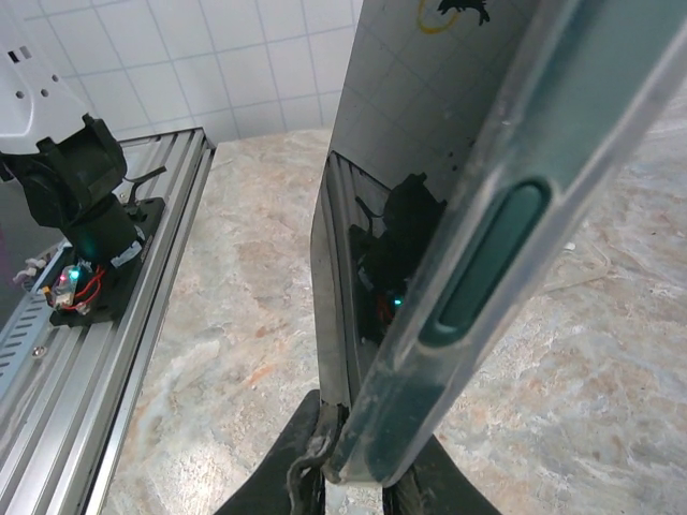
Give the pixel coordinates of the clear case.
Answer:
(472, 268)

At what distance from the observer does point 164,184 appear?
0.580 meters

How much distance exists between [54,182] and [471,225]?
0.413 m

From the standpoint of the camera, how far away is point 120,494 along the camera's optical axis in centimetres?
27.6

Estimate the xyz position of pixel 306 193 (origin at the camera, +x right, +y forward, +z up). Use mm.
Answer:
(-51, 518, 79)

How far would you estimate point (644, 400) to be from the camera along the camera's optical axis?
0.279 metres

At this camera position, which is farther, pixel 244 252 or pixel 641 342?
pixel 244 252

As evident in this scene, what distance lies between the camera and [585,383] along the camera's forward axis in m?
0.294

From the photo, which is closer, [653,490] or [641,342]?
[653,490]

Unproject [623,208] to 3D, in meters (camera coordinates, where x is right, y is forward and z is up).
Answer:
(0.282, 0.426, 0.051)

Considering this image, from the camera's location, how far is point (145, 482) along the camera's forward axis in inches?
11.04

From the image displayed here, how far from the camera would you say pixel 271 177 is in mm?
559

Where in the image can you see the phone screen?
(360,258)

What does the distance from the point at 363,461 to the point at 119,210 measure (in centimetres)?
44.1

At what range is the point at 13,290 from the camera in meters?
0.454

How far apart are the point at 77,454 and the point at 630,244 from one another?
0.493 metres

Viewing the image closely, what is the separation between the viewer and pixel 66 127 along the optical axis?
13.97 inches

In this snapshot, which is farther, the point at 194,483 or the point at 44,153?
the point at 44,153

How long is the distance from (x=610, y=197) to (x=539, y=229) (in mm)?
480
